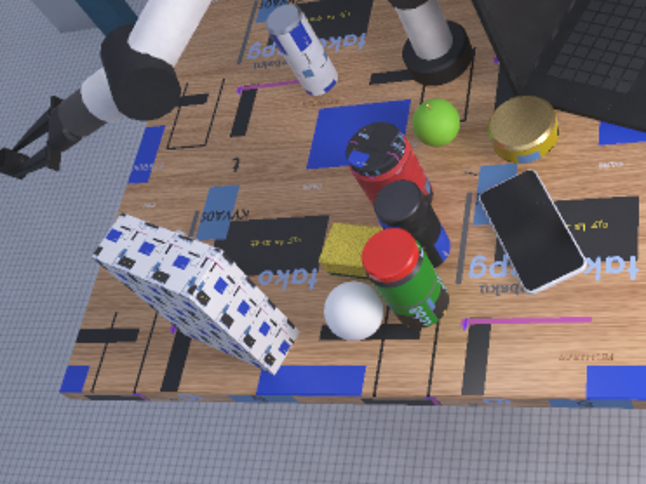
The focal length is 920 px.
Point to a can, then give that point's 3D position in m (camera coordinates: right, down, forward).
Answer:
(523, 129), at (0.244, -0.137, 1.115)

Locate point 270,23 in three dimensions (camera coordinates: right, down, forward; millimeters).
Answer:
(-68, -288, 1243)

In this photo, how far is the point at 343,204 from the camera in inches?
47.70

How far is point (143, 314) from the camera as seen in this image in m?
1.250

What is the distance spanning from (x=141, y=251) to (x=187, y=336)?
8.35 inches

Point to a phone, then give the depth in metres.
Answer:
(531, 232), 1.067 metres

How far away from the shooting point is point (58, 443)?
7.602ft

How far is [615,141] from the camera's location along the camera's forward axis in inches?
43.13

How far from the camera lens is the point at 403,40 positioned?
1324 millimetres

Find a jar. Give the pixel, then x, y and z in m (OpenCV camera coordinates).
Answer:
(404, 277), at (0.087, 0.038, 0.980)

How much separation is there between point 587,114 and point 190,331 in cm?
55.9

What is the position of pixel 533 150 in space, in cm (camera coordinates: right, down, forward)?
(25.5, -11.1, 110.6)

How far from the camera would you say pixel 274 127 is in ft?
4.379

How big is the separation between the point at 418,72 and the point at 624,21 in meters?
0.273

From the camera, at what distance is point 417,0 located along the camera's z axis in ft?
3.732

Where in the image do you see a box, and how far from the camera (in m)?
(197, 291), 0.967 m

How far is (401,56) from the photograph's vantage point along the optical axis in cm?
131.0
